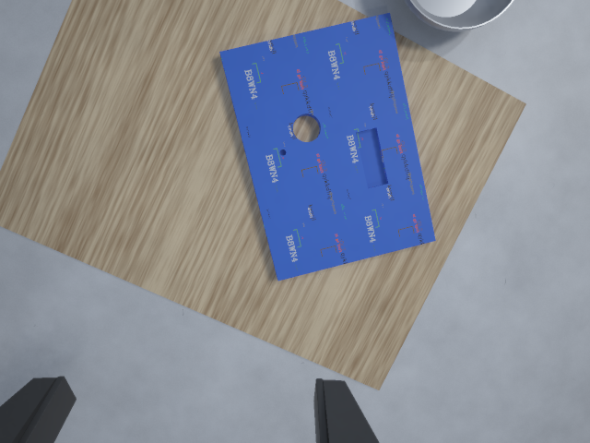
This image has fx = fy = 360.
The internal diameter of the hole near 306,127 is 23 millimetres.
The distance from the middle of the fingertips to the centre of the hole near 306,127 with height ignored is 121 millimetres.
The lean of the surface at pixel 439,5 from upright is 90 degrees.
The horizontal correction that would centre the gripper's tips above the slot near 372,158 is 137 millimetres.
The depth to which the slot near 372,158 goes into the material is 4 millimetres.
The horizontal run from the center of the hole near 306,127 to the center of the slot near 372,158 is 61 millimetres.
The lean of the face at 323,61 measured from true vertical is 90 degrees.
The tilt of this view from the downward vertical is 7 degrees.
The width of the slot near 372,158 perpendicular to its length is 18 millimetres.
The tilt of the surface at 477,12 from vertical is 53 degrees.
